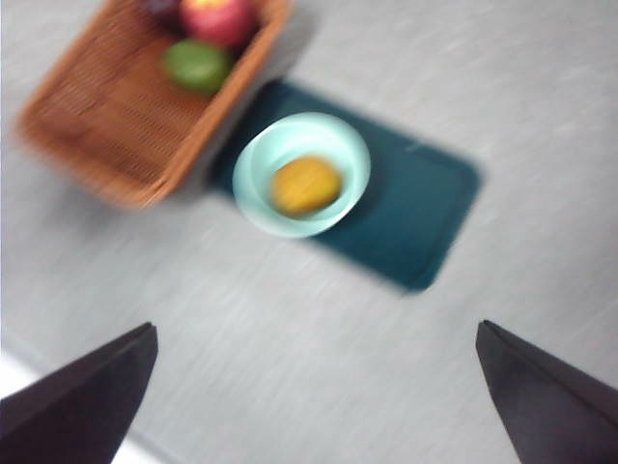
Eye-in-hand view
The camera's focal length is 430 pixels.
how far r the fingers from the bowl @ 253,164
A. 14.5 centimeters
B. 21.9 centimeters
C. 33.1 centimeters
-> C. 33.1 centimeters
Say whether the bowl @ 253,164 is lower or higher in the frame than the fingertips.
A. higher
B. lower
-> A. higher
